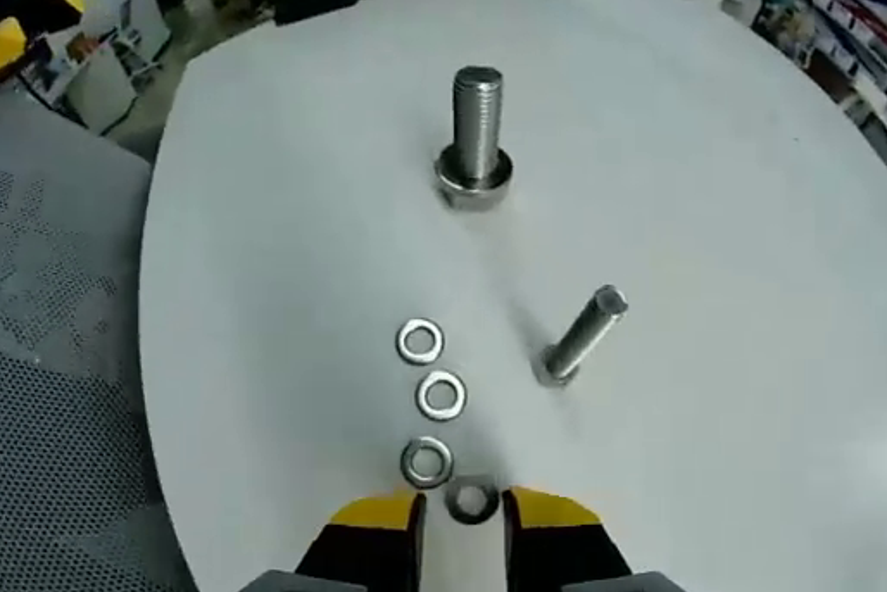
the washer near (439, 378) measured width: 0.02m.
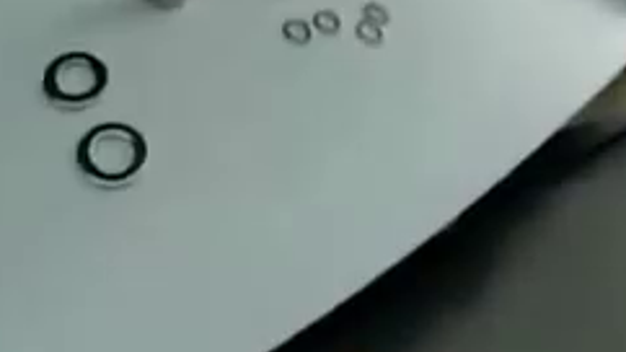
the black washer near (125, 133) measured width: 0.03m.
